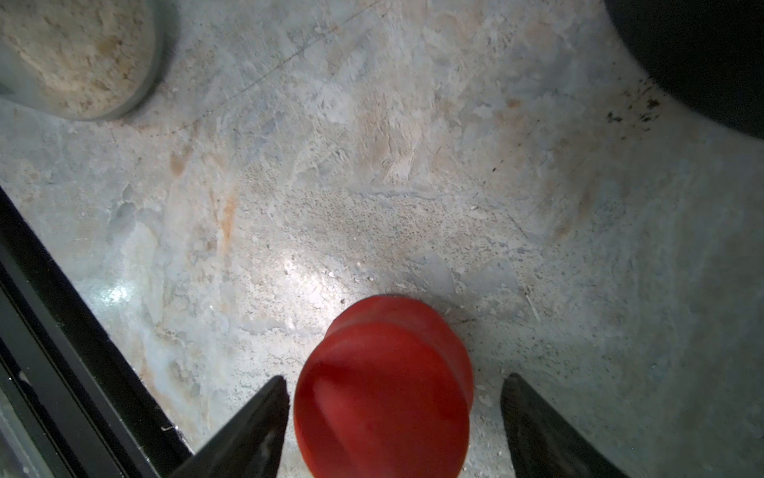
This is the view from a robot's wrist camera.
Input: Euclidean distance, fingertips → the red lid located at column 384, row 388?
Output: 1.4 centimeters
